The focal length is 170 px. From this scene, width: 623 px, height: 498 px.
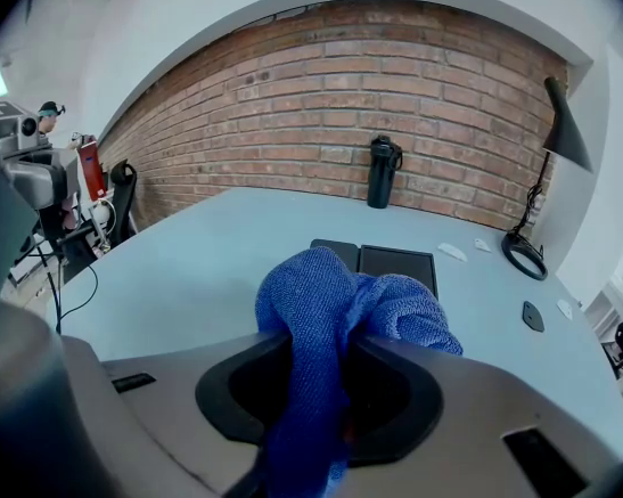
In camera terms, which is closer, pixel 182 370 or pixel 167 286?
pixel 182 370

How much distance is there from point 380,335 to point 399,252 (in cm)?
8.9

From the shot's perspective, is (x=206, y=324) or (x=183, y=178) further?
(x=183, y=178)

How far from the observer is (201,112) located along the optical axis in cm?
62.1

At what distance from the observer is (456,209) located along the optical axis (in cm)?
45.9

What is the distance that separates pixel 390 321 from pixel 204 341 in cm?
21.2

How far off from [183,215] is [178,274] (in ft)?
1.035

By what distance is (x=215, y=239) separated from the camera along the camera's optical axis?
1.219 ft

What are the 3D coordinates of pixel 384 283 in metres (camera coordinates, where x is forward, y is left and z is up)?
(0.105, -0.047, -0.023)

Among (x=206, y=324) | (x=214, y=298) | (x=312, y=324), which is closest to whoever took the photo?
(x=312, y=324)

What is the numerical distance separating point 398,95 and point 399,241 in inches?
17.19

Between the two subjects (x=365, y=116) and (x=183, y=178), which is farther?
(x=183, y=178)

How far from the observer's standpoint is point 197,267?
294 mm

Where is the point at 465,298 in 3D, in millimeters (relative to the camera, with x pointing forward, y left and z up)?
(215, -247, -83)

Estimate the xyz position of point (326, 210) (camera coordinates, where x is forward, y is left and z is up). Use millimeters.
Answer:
(502, -44, 115)

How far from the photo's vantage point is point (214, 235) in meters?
0.389

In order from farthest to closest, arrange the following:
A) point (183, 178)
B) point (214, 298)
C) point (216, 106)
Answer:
point (183, 178)
point (216, 106)
point (214, 298)

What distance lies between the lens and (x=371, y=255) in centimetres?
15.2

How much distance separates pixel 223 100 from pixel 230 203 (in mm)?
487

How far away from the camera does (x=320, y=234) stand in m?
0.384

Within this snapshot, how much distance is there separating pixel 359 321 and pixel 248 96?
815 millimetres

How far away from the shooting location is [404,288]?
104mm

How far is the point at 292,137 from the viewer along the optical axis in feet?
1.817
